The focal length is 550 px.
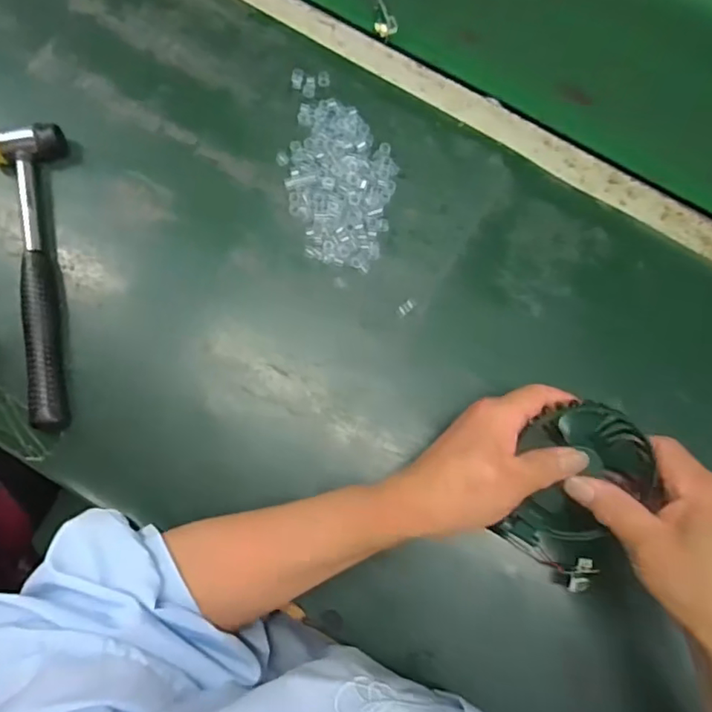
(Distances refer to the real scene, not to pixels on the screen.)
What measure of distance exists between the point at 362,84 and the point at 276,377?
0.865ft

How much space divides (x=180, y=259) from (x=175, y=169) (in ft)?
0.258

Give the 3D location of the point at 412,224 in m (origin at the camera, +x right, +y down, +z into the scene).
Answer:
(0.046, -0.105, 0.452)

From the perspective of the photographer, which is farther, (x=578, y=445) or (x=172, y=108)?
(x=172, y=108)

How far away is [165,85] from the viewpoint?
0.483 m

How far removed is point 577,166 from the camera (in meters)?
0.473

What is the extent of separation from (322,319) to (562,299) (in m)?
0.192

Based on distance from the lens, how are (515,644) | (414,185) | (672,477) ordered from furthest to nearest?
(414,185) → (515,644) → (672,477)

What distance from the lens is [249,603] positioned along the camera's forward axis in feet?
1.165

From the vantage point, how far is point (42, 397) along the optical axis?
407mm

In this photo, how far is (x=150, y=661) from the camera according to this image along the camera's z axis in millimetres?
280

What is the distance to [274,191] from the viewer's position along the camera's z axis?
458mm

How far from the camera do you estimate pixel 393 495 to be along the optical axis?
1.103 feet

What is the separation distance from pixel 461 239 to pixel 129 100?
0.991 ft

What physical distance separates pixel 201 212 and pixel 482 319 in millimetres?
243

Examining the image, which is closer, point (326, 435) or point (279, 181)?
point (326, 435)

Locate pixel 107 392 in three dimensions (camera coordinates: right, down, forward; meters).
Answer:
(-0.192, 0.029, 0.427)

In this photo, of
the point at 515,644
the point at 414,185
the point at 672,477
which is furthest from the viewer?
the point at 414,185

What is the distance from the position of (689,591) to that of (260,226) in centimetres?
38.5

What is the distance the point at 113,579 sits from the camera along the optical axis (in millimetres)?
319

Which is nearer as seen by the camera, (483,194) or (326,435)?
(326,435)

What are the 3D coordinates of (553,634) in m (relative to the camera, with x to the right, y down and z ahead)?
(0.149, 0.209, 0.400)

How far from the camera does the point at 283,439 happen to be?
0.422 metres
